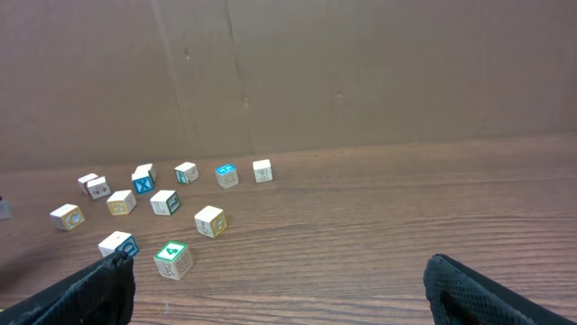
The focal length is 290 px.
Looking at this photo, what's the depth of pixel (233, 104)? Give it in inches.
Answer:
It's roughly 24.2 in from the lens.
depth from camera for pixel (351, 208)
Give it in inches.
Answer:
About 16.9 in.
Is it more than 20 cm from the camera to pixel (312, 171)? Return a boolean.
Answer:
true
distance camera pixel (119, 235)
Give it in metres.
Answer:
Around 0.390 m.
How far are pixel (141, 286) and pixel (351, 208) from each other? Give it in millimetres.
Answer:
290 mm or so.
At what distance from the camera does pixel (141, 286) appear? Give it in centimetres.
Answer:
Estimated at 34.1 cm.
